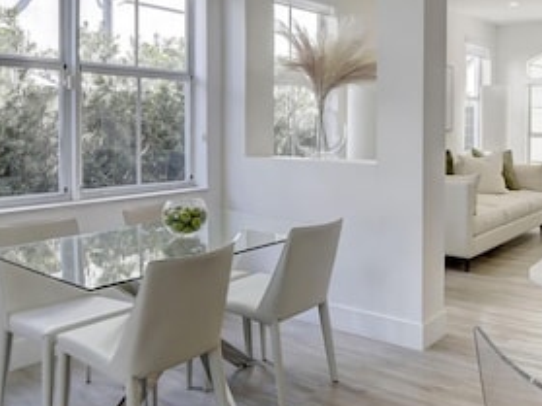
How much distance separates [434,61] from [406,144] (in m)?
0.50

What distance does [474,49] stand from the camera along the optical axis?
26.5 ft

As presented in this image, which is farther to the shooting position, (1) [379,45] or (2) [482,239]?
(2) [482,239]

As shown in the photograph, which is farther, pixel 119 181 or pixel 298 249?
pixel 119 181

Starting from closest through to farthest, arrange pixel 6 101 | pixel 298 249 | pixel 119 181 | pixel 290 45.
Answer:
pixel 298 249 → pixel 6 101 → pixel 119 181 → pixel 290 45

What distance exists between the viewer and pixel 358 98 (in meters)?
4.99

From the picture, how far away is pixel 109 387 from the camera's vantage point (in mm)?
3019

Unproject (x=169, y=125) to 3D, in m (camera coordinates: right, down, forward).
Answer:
(-0.69, -0.55, 4.05)

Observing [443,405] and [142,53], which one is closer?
[443,405]

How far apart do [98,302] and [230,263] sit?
89 cm

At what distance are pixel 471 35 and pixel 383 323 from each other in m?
5.70

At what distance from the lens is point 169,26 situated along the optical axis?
395 centimetres

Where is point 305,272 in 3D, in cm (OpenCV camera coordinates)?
(16, 30, 270)

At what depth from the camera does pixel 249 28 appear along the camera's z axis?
404 centimetres

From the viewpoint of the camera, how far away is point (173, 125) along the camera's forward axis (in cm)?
408

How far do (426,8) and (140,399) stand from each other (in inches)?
93.9

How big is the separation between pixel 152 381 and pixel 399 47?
2.13 m

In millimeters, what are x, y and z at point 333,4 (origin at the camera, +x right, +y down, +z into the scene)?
(580, -1846, 5255)

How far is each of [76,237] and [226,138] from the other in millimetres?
1701

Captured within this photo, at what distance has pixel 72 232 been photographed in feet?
9.90

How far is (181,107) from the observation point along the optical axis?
4119mm

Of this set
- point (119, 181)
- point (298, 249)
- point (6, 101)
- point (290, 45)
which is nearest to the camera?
point (298, 249)

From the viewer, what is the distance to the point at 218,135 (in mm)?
4273
